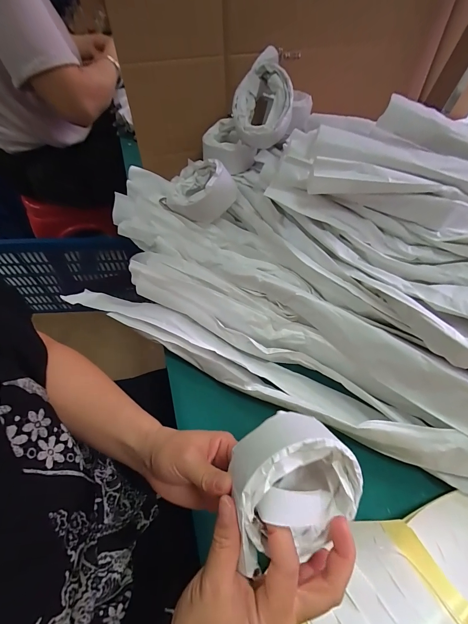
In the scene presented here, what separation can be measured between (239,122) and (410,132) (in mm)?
233

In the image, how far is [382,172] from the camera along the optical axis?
0.369 metres

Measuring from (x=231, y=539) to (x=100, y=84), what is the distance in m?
0.827

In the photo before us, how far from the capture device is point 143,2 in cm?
35.9

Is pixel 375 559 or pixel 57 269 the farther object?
pixel 57 269

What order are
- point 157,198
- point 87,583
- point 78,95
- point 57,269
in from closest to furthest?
point 87,583
point 157,198
point 78,95
point 57,269

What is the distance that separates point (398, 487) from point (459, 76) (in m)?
0.675

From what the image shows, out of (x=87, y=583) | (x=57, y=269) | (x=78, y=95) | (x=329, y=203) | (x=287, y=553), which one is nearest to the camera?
(x=287, y=553)

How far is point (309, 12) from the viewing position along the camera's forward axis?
1.719 feet

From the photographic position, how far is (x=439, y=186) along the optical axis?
373 millimetres

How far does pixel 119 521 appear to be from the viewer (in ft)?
1.283

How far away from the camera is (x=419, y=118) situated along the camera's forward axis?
1.261 ft

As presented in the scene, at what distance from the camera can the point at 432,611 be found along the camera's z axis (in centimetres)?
28.9

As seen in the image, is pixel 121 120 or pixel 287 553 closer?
pixel 287 553

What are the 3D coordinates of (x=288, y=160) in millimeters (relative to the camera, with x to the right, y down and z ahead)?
(72, -202, 400)

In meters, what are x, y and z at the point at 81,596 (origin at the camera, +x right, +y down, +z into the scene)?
(-0.139, 0.260, 0.273)

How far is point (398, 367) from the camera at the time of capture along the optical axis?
0.349m

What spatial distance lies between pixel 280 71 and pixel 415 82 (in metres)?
0.391

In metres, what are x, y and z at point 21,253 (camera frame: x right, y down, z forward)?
(-0.714, -0.196, 1.007)

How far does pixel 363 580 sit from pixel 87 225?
3.627 feet

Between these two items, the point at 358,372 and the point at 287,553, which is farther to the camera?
the point at 358,372

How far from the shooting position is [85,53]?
1.005 m

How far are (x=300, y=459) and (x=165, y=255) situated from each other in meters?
0.362
